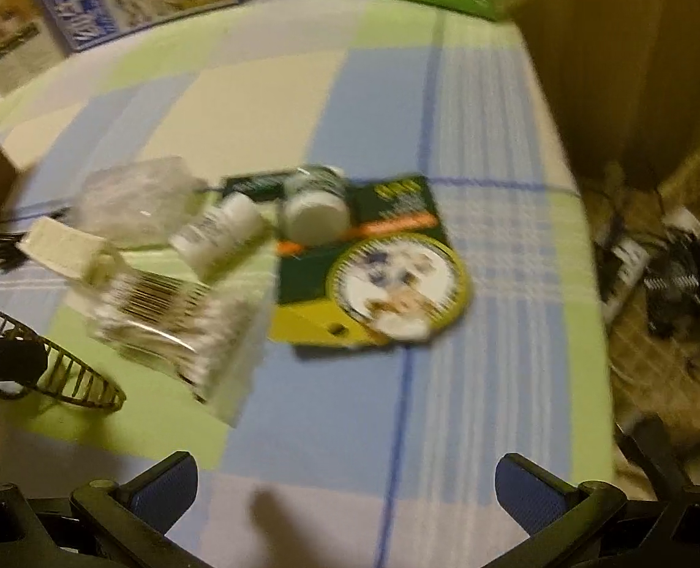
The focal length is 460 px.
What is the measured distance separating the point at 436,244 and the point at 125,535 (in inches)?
7.92

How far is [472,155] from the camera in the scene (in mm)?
274

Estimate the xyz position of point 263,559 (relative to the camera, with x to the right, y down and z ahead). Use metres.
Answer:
(-0.036, 0.111, 0.159)

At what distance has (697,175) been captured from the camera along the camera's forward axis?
1.961 feet

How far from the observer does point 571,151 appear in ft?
2.432

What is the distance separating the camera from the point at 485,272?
22.5cm

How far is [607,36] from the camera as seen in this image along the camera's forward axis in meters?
0.552

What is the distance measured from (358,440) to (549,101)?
2.313ft

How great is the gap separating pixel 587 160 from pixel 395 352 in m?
0.739

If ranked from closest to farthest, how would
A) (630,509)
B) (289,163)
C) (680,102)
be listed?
(630,509), (289,163), (680,102)

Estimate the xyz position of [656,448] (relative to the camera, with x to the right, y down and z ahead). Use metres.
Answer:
(0.154, 0.076, 0.180)

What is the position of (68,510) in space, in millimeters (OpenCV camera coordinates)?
(-58, 44, 72)

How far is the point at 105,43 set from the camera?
1.766 feet

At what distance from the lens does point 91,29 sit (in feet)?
1.690

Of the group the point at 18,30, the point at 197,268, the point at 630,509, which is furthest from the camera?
the point at 18,30

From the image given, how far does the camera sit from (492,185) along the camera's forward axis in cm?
25.8

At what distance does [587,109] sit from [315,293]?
0.689 m

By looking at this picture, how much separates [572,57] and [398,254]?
606 millimetres

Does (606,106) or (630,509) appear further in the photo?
(606,106)

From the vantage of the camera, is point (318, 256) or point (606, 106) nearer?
point (318, 256)

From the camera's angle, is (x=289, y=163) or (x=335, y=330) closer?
(x=335, y=330)

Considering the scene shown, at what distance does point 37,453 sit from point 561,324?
28.9 centimetres

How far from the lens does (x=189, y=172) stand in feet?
0.930
